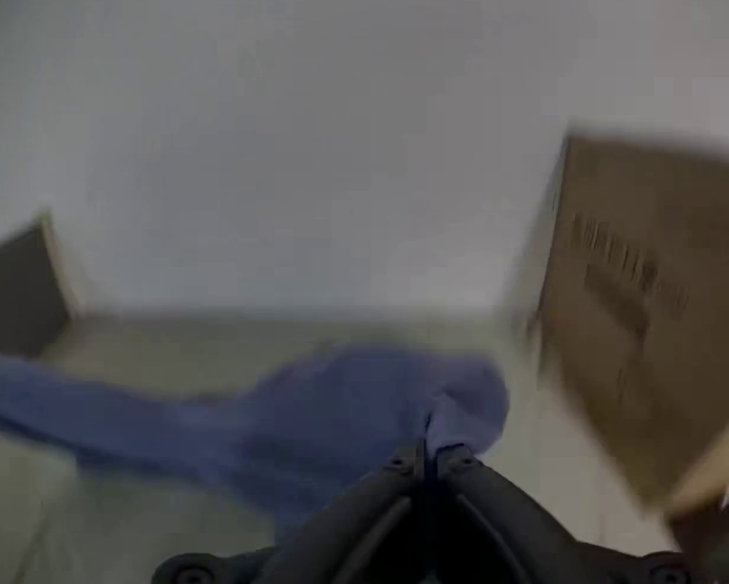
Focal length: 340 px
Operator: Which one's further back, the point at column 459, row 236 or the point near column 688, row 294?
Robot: the point at column 459, row 236
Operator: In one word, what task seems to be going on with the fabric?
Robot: Lifting
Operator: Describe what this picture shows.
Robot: A dark gripper holds a piece of blue-purple cloth above a pale floor, with a brown cardboard object on the right and a plain light wall behind.
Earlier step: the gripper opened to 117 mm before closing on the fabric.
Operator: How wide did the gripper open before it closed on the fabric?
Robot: The gripper opened to 117 mm.
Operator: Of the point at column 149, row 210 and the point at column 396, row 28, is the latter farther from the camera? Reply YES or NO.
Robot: NO
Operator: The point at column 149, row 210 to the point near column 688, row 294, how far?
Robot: 43.3 in
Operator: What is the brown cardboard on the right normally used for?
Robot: Packing or storing things
